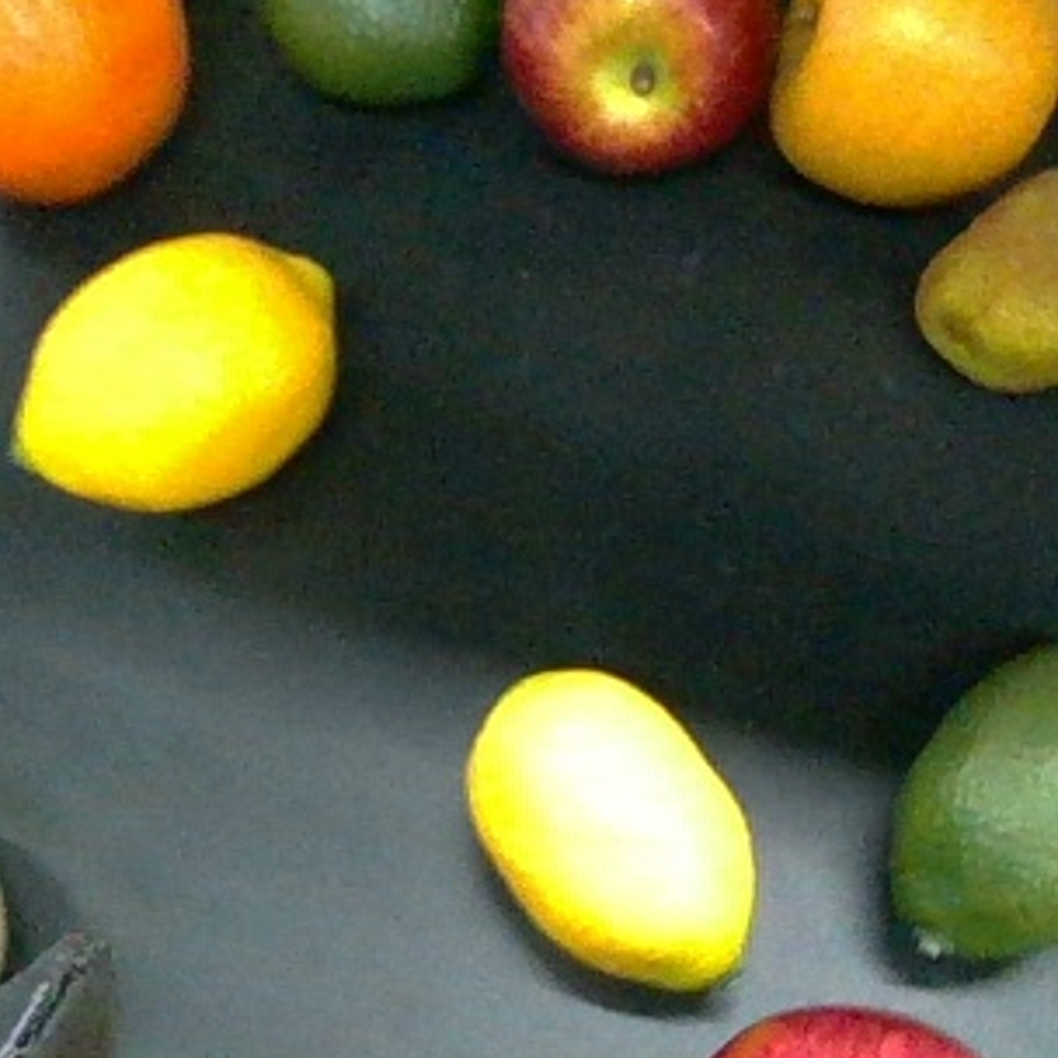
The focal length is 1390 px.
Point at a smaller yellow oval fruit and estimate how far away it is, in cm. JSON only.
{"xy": [610, 826], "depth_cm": 31.7}
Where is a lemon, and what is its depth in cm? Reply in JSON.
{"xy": [179, 367], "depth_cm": 34.4}
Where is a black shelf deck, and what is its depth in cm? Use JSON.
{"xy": [492, 527], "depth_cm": 39.5}
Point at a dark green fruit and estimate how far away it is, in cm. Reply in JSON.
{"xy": [1035, 795], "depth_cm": 31.7}
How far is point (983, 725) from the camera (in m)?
0.329
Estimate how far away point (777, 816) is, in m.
0.354
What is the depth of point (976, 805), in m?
0.318
